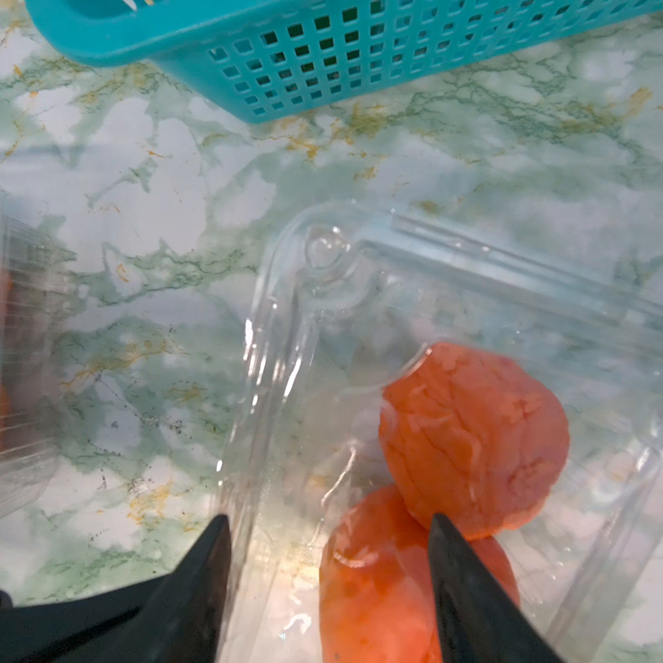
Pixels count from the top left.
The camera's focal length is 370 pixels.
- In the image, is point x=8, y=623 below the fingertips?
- yes
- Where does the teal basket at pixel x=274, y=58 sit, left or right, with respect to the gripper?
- left
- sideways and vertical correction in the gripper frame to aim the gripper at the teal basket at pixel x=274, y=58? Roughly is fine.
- left: 2 cm; up: 11 cm
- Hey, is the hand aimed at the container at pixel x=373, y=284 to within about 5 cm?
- yes
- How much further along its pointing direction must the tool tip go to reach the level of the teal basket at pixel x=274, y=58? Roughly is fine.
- about 13 cm
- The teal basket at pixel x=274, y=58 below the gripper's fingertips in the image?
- no
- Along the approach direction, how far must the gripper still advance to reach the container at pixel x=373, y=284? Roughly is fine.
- about 13 cm
